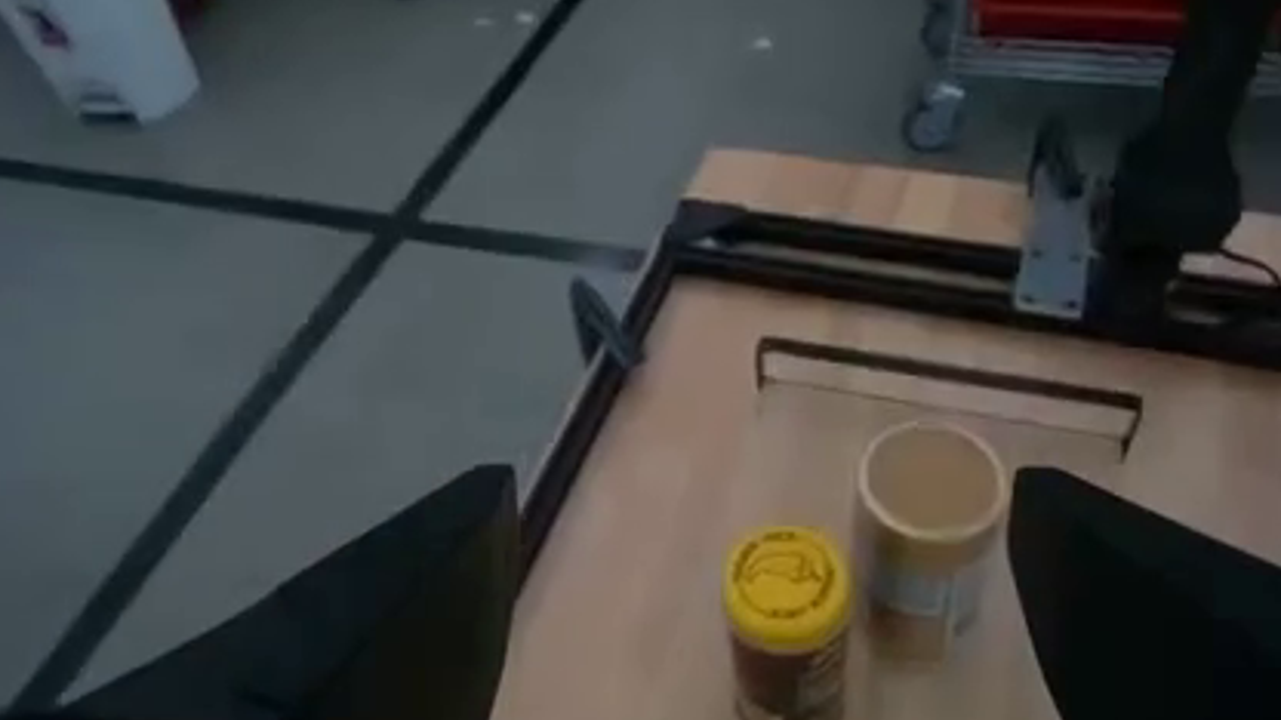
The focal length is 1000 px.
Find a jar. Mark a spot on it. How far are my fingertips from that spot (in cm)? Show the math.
Where the fingertips would meet: at (770, 519), depth ~ 11.0 cm
Jar: at (783, 564), depth ~ 37.3 cm
Forward = object depth - fingertip depth = 37.3 - 11.0 = 26.3 cm
Right of the fingertips ~ 2.9 cm
Down from the fingertips ~ 6.3 cm
Distance = sqrt(forward**2 + right**2 + down**2) = sqrt(26.3**2 + 2.9**2 + 6.3**2) = 27.2 cm
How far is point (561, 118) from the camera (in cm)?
255.7
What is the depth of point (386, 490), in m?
1.73
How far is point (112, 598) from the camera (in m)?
1.62
